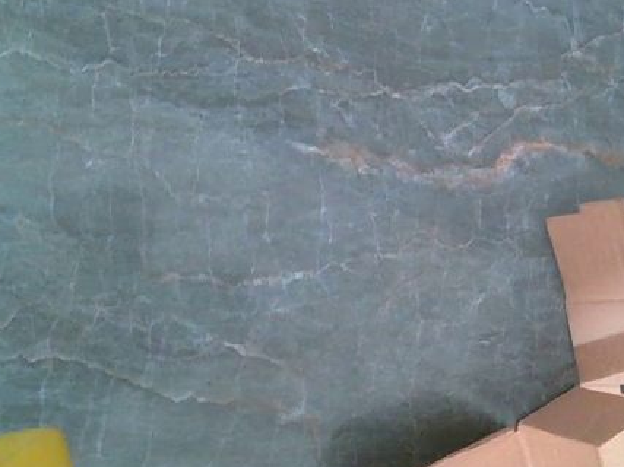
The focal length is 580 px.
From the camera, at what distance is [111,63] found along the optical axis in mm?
198

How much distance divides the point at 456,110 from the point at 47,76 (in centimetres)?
15.7

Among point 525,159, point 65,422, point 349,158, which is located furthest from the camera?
point 525,159

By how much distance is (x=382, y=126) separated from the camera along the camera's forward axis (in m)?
0.231

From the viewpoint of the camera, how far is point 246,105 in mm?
214

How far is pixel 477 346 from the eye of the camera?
0.249 meters

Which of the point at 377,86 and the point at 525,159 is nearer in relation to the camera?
the point at 377,86

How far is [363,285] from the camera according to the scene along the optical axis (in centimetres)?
23.0

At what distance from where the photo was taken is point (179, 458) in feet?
0.683

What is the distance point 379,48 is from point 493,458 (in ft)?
0.604

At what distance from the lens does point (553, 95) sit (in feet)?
0.851

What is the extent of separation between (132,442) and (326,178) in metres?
0.118

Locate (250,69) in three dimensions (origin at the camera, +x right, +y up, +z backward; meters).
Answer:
(-0.023, 0.061, -0.214)

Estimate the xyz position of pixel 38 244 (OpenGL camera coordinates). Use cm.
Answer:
(-8.9, -0.4, -19.2)

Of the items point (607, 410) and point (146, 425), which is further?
point (607, 410)

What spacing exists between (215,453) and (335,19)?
0.171 metres

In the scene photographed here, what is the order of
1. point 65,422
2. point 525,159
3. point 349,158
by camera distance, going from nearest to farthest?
point 65,422 → point 349,158 → point 525,159

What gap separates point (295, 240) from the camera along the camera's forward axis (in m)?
0.221

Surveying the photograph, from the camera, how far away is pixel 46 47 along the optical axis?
192 mm

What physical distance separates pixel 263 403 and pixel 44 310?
84 mm

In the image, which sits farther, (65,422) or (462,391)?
(462,391)

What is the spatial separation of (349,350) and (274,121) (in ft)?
0.309

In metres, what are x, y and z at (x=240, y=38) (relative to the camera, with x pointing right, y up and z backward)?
(-0.026, 0.072, -0.212)
